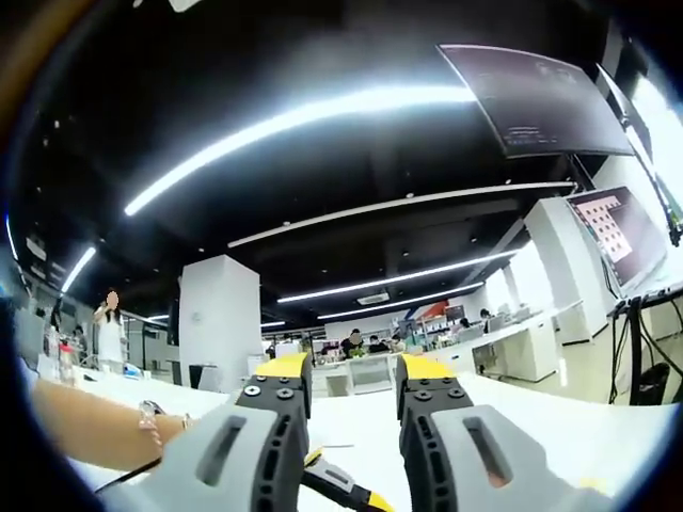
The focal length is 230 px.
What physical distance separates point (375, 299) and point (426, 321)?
1261mm

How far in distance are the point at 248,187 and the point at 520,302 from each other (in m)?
6.159

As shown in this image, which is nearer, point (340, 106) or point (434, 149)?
point (340, 106)

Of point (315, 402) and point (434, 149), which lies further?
point (434, 149)

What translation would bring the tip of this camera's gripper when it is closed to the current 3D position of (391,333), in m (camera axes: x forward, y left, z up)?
(4.581, -0.812, -1.549)

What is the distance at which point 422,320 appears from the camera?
15.575 feet

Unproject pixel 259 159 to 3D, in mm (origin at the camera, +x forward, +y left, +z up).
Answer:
(1980, 944, 1016)

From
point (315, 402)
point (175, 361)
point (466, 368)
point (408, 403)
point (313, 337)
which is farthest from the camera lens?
point (313, 337)

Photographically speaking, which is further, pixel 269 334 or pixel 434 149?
pixel 269 334

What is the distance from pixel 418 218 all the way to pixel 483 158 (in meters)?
1.328

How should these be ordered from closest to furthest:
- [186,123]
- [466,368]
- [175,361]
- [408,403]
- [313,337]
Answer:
[408,403] < [186,123] < [466,368] < [175,361] < [313,337]

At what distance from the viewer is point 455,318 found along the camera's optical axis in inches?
180.33

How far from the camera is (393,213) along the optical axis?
3.071 metres

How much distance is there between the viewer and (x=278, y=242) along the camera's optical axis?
3.299 meters

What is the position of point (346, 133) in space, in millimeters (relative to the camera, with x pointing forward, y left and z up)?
(1905, 67, 1196)

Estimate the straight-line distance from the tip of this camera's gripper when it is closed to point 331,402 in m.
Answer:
0.935

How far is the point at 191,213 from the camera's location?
2.358 meters

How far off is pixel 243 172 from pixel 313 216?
1.109 metres

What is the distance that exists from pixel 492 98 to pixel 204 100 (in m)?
2.125

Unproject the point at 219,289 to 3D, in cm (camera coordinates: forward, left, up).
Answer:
(289.3, 197.7, -43.8)

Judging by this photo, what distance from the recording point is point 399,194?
109.16 inches

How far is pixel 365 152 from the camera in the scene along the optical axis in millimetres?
2124

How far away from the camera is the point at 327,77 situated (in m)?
1.380

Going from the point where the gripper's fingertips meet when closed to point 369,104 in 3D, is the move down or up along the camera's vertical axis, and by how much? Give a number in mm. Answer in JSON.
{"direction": "up", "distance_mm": 1301}

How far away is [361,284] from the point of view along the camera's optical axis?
4.885 metres

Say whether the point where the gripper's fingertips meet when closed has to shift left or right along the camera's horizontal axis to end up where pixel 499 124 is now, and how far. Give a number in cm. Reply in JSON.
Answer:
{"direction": "right", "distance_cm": 25.7}

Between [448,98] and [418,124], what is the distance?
1.559 feet
